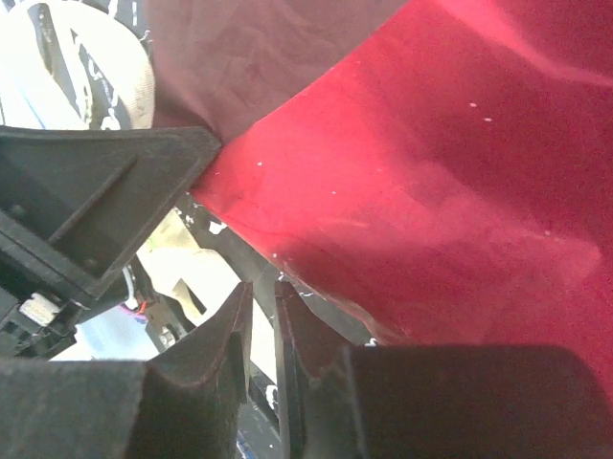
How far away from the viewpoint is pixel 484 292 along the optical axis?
0.403 ft

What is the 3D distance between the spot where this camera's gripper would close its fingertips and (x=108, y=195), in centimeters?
6.2

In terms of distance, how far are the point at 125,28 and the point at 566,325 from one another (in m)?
0.23

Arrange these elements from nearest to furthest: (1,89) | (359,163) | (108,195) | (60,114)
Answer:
(359,163) → (108,195) → (60,114) → (1,89)

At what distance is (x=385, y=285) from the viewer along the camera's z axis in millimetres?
140

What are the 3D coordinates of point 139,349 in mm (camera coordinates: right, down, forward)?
(-183, 132, 437)

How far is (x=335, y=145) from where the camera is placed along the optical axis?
0.437ft

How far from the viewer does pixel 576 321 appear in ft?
0.36

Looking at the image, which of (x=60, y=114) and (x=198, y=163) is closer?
(x=198, y=163)

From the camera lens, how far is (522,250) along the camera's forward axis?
0.366ft

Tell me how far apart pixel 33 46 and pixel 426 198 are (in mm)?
362

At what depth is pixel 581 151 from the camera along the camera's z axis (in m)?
0.09

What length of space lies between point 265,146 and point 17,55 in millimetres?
357

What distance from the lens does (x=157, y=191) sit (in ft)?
0.53

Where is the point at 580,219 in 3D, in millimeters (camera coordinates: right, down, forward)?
(62, -2, 99)

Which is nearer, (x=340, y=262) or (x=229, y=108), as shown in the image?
(x=340, y=262)

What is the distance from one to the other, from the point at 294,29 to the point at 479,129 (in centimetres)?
7.2

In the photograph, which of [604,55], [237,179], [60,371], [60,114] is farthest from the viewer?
[60,114]

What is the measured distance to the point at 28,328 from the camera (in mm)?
114

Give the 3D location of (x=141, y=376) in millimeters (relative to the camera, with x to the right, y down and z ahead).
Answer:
(-13, 12, 31)

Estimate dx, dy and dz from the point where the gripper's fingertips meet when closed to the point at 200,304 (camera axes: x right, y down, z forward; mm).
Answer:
(-42, 26, 99)

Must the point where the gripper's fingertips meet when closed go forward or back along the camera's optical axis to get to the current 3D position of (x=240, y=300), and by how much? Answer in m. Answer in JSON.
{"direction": "back", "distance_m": 0.033}

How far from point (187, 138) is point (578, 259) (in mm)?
138

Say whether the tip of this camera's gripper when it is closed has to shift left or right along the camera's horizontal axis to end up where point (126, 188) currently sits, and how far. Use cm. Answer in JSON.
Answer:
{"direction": "left", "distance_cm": 4.8}

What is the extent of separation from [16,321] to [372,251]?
0.362 feet

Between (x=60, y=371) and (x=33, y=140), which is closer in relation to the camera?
(x=60, y=371)

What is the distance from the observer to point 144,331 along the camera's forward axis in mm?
406
